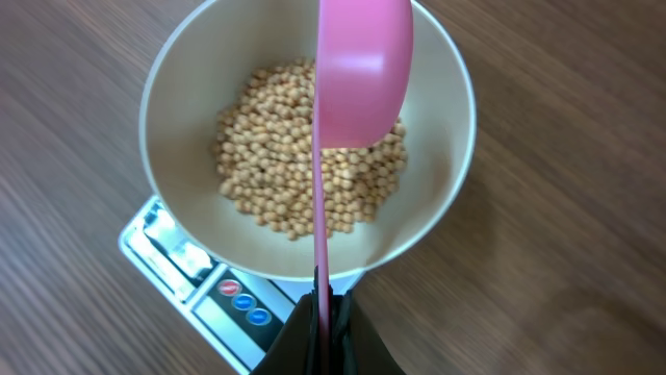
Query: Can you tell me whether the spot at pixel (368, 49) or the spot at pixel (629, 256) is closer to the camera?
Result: the spot at pixel (368, 49)
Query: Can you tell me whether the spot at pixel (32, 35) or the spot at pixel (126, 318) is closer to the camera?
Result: the spot at pixel (126, 318)
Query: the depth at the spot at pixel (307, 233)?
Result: 21.5 cm
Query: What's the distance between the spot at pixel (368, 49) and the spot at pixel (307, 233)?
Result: 13.4 cm
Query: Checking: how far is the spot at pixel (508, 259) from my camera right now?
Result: 24.7 cm
